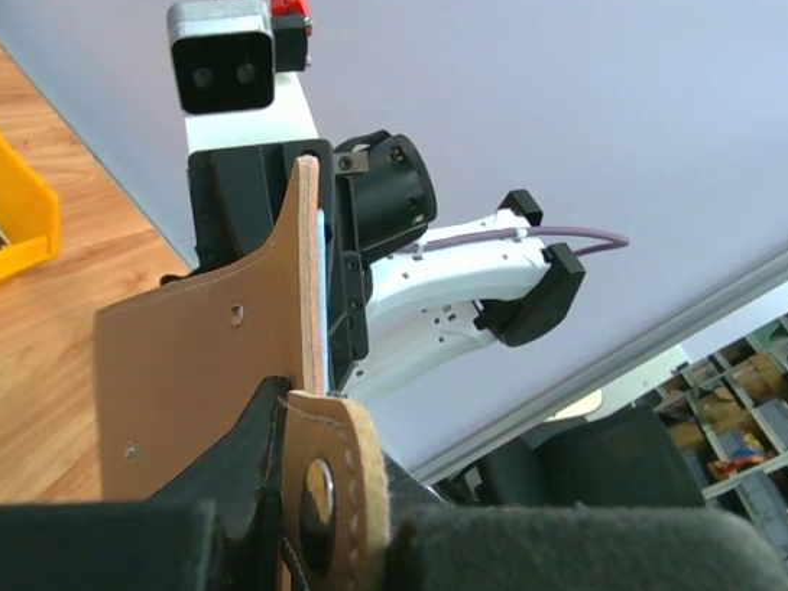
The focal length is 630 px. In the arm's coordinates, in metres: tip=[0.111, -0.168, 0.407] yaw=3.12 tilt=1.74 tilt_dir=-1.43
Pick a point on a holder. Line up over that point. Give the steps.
Holder: at (181, 379)
Going straight down, the gripper lands: below the image
Offset right in the image ≈ -0.012 m
Offset up in the image ≈ 0.029 m
Image right, in the arm's axes = (cos(yaw), sin(yaw)) = (cos(3.12), sin(3.12)) = (-1.000, 0.022)
Image up, in the arm's axes = (-sin(yaw), cos(yaw)) = (-0.022, -1.000)
Move = offset right × image right + offset up × image up = -0.012 × (-1.000, 0.022) + 0.029 × (-0.022, -1.000) = (0.011, -0.029) m
Goal = tip + move = (0.111, -0.168) + (0.011, -0.029) = (0.122, -0.197) m
Length of the move = √(0.011² + (-0.029)²) = 0.031 m
Lined up before moving (within 0.02 m)? 0.031 ≥ 0.02, so no
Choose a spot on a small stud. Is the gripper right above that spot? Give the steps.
Small stud: at (237, 311)
Going straight down, the gripper lands: below the image
Offset right in the image ≈ -0.017 m
Offset up in the image ≈ 0.028 m
Image right, in the arm's axes = (cos(yaw), sin(yaw)) = (cos(3.12), sin(3.12)) = (-1.000, 0.022)
Image up, in the arm's axes = (-sin(yaw), cos(yaw)) = (-0.022, -1.000)
Move = offset right × image right + offset up × image up = -0.017 × (-1.000, 0.022) + 0.028 × (-0.022, -1.000) = (0.016, -0.028) m
Goal = tip + move = (0.111, -0.168) + (0.016, -0.028) = (0.127, -0.196) m
Length of the move = √(0.016² + (-0.028)²) = 0.032 m
Lined up (within 0.02 m)? 0.032 ≥ 0.02, so no
